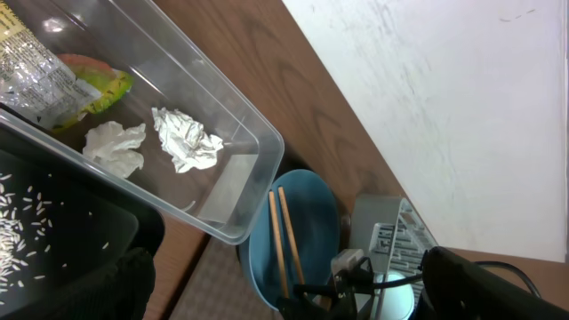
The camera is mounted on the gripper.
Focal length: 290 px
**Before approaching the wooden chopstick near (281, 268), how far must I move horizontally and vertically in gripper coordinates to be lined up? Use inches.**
0.3 inches to the left, 10.1 inches down

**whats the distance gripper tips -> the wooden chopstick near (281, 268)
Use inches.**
13.9 inches

